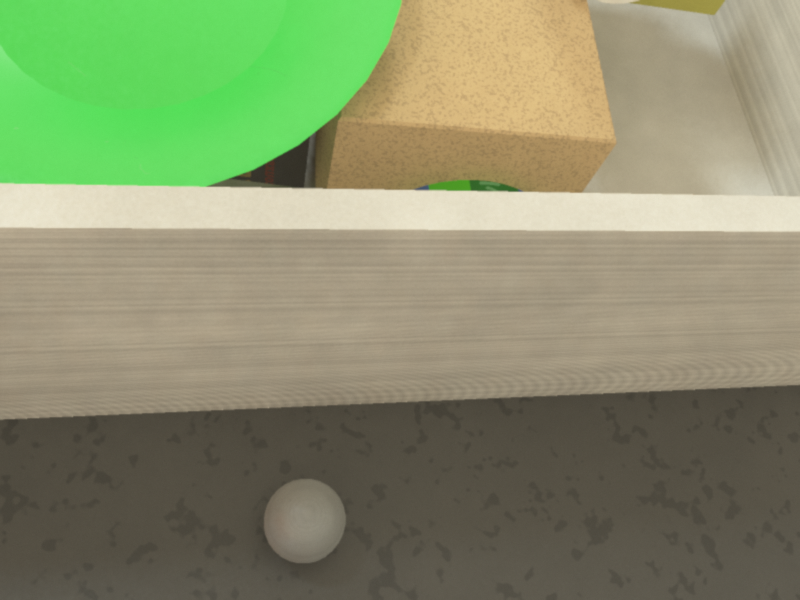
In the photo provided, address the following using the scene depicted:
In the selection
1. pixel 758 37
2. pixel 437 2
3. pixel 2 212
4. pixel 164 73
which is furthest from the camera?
pixel 758 37

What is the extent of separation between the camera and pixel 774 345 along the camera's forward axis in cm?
25.2

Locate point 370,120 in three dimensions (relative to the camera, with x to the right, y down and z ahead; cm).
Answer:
(-0.8, -5.0, 20.9)

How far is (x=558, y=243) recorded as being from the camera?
0.170 m

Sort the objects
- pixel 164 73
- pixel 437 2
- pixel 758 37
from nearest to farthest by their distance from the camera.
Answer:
pixel 164 73 → pixel 437 2 → pixel 758 37

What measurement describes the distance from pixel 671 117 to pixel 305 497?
247 millimetres

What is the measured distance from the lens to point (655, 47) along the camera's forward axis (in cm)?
36.8

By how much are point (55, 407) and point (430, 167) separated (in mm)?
140

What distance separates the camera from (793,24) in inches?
12.83

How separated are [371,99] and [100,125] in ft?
0.243

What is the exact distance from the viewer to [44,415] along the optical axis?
241 mm

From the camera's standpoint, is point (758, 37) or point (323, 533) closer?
point (323, 533)

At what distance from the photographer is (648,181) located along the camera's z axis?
33.0 centimetres

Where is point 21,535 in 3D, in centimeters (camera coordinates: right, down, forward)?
(-11.5, 7.2, 22.7)

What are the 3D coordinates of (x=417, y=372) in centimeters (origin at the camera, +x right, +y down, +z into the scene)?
(0.6, 2.3, 24.0)

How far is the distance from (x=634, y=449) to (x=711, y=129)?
0.544ft

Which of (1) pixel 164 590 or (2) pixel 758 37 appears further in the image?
(2) pixel 758 37

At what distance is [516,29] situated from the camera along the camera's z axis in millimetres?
235

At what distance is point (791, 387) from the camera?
30.0 cm

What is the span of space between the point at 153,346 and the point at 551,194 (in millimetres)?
111

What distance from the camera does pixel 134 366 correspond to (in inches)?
8.31

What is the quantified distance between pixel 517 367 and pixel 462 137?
0.256 ft
